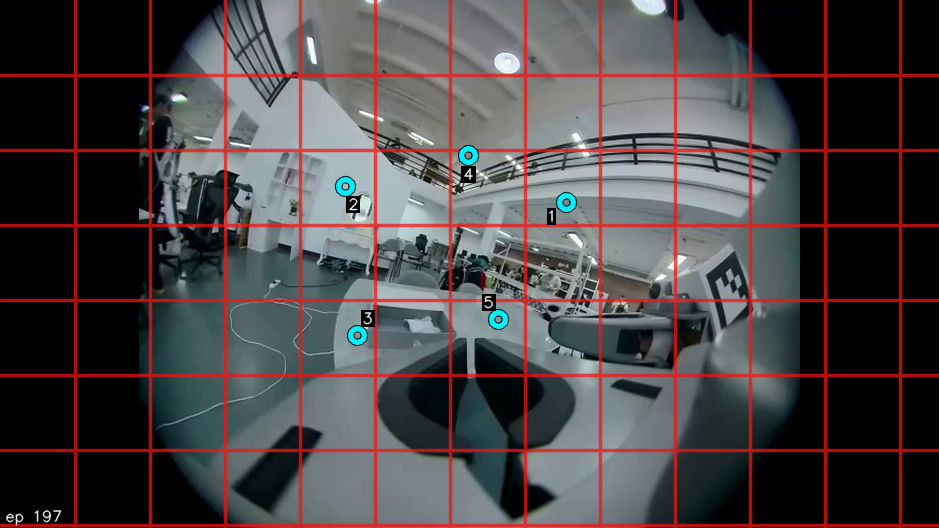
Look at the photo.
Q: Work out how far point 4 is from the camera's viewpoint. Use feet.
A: 16.0
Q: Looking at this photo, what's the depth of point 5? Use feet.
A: 2.6
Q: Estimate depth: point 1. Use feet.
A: 7.5
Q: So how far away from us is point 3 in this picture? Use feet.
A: 1.1
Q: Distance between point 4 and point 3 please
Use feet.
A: 19.9
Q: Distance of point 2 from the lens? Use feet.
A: 7.8
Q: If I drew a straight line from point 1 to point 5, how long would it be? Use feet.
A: 8.2
